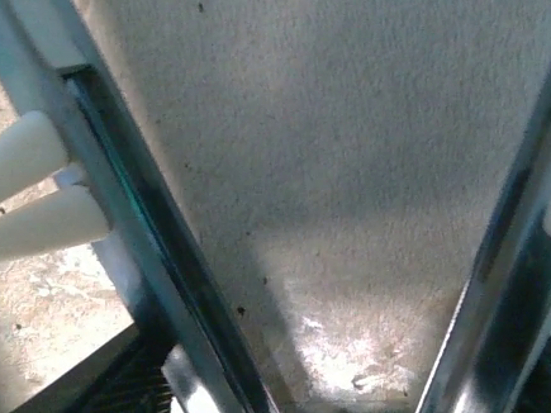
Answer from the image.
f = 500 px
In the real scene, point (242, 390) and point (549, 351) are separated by 0.05 m, point to point.
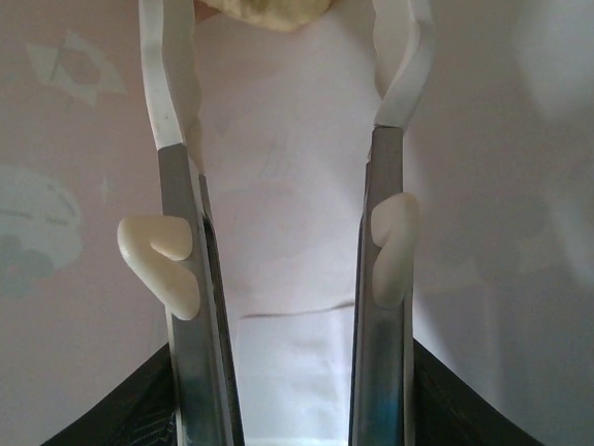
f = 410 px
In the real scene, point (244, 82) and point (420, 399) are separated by 0.19 m, point to point.
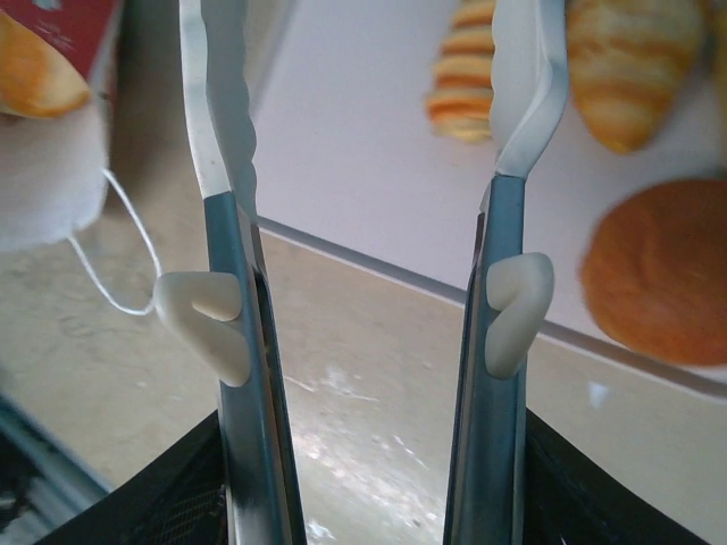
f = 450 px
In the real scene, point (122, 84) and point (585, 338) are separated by 0.47 m, point to point.
